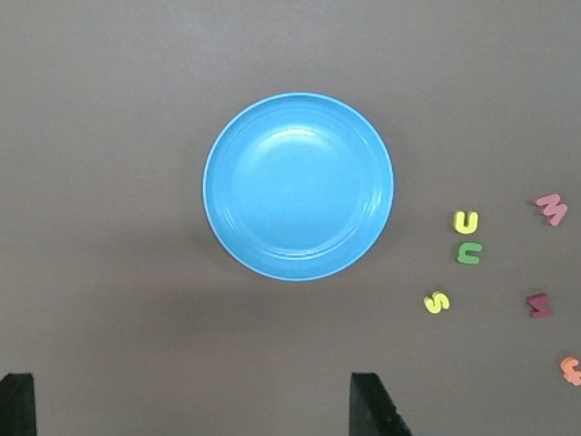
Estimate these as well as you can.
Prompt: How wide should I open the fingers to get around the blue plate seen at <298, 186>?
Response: around 19.6 cm

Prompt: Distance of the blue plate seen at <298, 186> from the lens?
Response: around 57.5 cm

